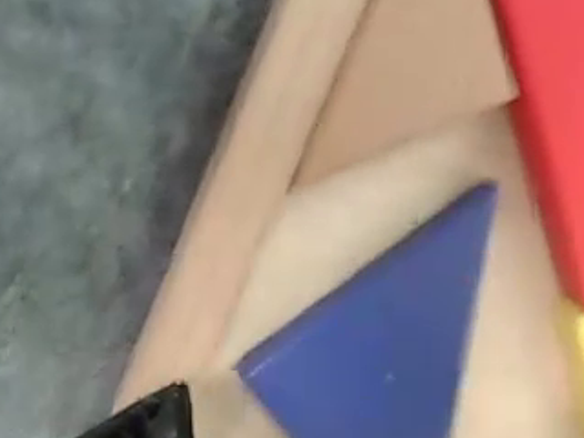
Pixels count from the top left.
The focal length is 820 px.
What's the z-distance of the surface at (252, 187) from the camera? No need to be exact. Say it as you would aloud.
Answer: Twelve centimetres
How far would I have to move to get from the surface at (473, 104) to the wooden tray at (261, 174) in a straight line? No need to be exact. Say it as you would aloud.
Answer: Three centimetres
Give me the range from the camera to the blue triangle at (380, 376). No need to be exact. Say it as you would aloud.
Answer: Thirteen centimetres
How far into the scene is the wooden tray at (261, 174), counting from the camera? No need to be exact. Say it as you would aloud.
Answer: Twelve centimetres
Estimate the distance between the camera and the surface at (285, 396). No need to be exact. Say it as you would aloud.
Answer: Twelve centimetres
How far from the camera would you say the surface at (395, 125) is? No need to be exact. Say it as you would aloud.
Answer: Twelve centimetres
